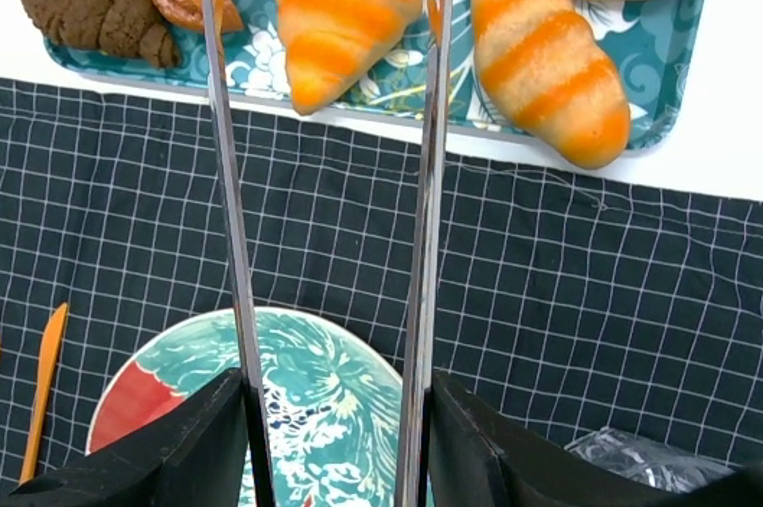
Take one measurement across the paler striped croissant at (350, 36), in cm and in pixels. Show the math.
Real size ≈ 6.5 cm
Edges: (280, 36), (400, 36)
Apparent size = 400 − 280 = 120 px
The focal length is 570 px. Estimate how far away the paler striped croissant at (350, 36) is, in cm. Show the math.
Depth = focal length × real size / apparent size = 570 × 6.5 / 120 = 30.9 cm
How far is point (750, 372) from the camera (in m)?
0.309
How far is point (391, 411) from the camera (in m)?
0.323
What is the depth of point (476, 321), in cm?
33.0
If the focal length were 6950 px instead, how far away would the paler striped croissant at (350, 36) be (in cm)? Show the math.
Depth = focal length × real size / apparent size = 6950 × 6.5 / 120 = 376.5 cm
